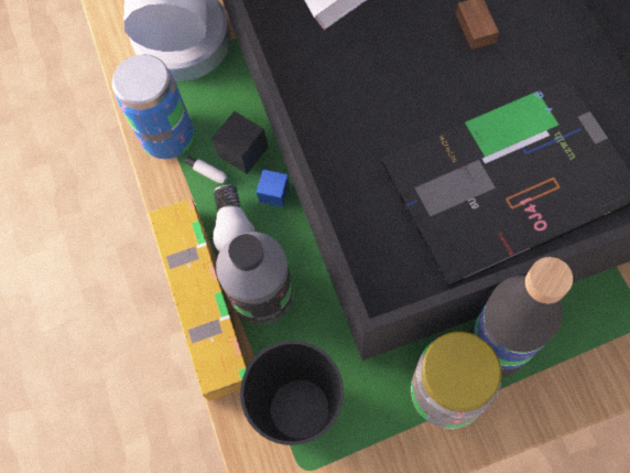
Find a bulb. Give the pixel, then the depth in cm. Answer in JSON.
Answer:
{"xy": [229, 216], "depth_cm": 80.7}

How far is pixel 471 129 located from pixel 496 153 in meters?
0.038

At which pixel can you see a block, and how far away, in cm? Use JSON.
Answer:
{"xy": [273, 187], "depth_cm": 82.8}

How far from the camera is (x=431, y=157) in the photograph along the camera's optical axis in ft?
2.781

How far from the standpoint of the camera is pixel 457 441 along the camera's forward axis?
0.758 meters

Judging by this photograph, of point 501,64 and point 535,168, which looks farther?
point 501,64

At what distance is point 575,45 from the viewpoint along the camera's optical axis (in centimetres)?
89.7

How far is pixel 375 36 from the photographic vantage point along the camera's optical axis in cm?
91.4

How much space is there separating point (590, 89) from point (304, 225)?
351 mm

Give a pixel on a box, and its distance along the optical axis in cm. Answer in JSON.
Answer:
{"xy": [199, 299], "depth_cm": 78.0}

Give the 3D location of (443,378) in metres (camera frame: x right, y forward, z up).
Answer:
(0.108, 0.670, -0.119)

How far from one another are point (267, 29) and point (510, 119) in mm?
299

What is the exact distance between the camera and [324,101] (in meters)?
0.888

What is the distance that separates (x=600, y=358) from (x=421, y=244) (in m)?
0.207

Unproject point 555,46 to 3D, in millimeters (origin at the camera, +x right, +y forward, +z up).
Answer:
(272, 898, 214)

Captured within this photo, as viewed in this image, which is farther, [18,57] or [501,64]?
[18,57]

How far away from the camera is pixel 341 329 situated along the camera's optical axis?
80.0cm

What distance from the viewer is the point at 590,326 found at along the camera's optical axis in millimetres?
789

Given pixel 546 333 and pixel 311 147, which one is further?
pixel 311 147

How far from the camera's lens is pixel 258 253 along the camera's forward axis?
2.253 ft
